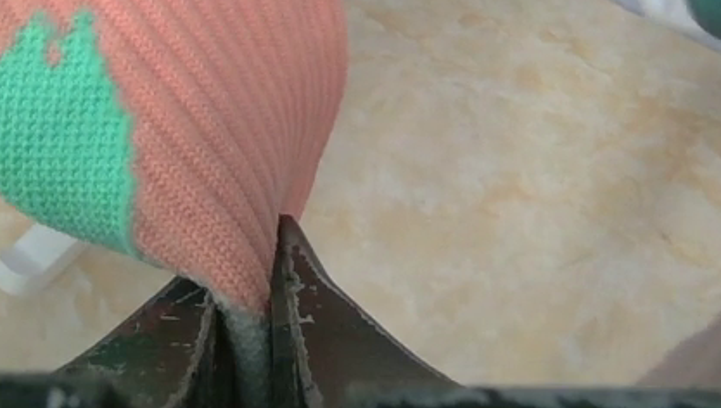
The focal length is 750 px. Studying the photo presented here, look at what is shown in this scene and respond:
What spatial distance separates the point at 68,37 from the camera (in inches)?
3.18

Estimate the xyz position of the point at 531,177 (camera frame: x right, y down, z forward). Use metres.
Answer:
(0.115, -0.020, 0.527)

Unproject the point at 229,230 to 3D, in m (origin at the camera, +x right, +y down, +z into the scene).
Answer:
(-0.017, 0.003, 0.098)

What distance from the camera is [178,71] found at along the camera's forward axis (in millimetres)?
87

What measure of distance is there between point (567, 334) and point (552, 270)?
0.042m

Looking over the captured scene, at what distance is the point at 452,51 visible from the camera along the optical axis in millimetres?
584

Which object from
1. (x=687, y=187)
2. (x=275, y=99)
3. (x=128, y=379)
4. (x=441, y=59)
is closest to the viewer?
(x=128, y=379)

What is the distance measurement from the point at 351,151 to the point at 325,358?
1.484 ft

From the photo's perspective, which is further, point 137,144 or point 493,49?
point 493,49

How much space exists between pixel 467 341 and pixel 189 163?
15.40 inches

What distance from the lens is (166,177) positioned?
9.0 cm

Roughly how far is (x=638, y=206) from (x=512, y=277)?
10.5 centimetres

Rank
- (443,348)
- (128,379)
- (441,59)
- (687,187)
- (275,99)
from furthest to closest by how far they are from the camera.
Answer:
1. (441,59)
2. (687,187)
3. (443,348)
4. (275,99)
5. (128,379)

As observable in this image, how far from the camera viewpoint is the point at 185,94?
88 mm

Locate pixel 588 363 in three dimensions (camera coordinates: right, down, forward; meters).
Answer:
(0.130, 0.091, 0.461)

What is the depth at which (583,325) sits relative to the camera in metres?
0.473

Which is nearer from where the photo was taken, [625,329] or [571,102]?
[625,329]

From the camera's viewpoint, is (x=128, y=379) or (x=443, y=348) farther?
(x=443, y=348)

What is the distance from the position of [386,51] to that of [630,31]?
19.5 centimetres

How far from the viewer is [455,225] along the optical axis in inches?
19.86

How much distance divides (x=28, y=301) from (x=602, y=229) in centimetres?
37.1

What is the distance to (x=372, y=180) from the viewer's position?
51.9cm

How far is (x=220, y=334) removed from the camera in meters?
0.092
